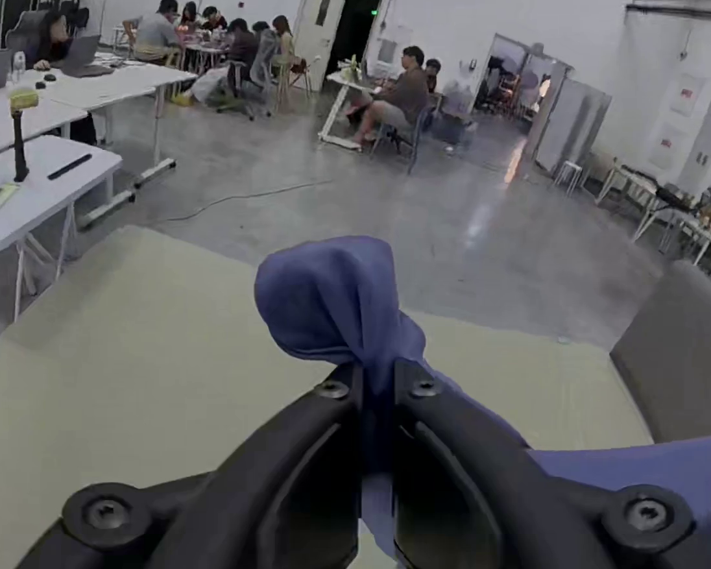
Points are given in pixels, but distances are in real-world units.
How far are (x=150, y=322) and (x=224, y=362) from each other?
0.240 meters

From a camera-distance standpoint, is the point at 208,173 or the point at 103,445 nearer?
the point at 103,445

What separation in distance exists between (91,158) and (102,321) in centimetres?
56.9

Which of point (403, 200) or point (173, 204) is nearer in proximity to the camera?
point (173, 204)

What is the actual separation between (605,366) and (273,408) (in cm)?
124.4

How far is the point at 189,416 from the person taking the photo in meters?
0.766

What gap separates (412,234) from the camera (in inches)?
111.61

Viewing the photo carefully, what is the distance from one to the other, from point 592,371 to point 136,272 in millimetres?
1630

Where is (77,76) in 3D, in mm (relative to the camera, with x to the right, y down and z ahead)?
(-1678, -1105, 1525)

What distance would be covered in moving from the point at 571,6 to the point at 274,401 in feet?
21.312

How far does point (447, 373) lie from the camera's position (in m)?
1.088

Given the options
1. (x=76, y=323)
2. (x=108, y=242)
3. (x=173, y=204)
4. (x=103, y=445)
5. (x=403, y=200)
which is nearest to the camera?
(x=103, y=445)

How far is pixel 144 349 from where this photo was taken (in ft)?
2.789

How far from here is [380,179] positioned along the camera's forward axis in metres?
3.565

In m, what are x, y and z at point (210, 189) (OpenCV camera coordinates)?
(-1.076, -0.659, 2.524)

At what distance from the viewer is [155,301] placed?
98.0cm

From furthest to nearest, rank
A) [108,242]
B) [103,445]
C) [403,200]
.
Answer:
1. [403,200]
2. [108,242]
3. [103,445]

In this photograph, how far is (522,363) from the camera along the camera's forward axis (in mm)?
1193

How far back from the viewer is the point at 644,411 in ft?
3.252

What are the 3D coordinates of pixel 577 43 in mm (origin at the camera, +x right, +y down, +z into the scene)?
(3560, -3652, 4236)

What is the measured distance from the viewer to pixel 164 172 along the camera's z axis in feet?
8.213

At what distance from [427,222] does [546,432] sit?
2306 mm

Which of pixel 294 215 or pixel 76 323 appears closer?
pixel 76 323
